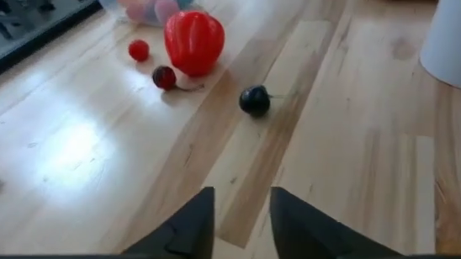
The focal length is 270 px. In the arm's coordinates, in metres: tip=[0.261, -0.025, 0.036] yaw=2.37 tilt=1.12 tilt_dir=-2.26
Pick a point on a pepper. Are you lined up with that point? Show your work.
Pepper: pixel (193, 41)
Where the gripper would land if it went straight down: (257, 255)
Gap right in the picture ~ -0.038 m
Gap up in the picture ~ 0.184 m
Picture right, in the arm's axes = (cos(yaw), sin(yaw)) = (cos(2.37), sin(2.37)) = (-0.717, 0.697)
Picture up, in the arm's axes = (-sin(yaw), cos(yaw)) = (-0.697, -0.717)
Move = gap right * picture right + gap up * picture up = -0.038 * (-0.717, 0.697) + 0.184 * (-0.697, -0.717) = (-0.101, -0.158) m
New position = tip + move = (0.261, -0.025) + (-0.101, -0.158) = (0.160, -0.183) m
Distance to move = sqrt((-0.101)**2 + (-0.158)**2) = 0.188 m
Lined up (within 0.02 m)? 0.188 >= 0.02, so no
